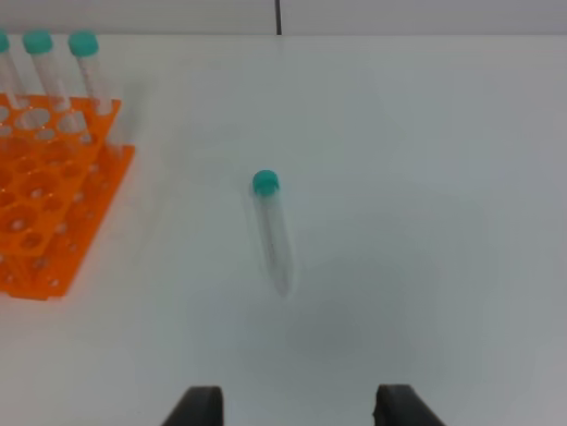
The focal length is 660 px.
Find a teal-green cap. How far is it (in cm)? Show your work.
Location: (82, 43)
Endpoints: (69, 44), (97, 44)
Size in the image = 97 − 69 = 28 px
True size ≈ 1.9 cm
Depth = focal length × true size / size in the image = 660 × 1.9 / 28 = 44.8 cm
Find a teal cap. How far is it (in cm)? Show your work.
Location: (36, 40)
Endpoints: (23, 42), (51, 42)
Size in the image = 51 − 23 = 28 px
True size ≈ 1.9 cm
Depth = focal length × true size / size in the image = 660 × 1.9 / 28 = 44.8 cm
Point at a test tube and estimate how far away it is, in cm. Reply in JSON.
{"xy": [266, 182], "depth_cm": 52.8}
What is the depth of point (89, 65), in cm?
49.1
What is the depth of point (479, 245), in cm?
49.1
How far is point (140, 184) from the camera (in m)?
0.546
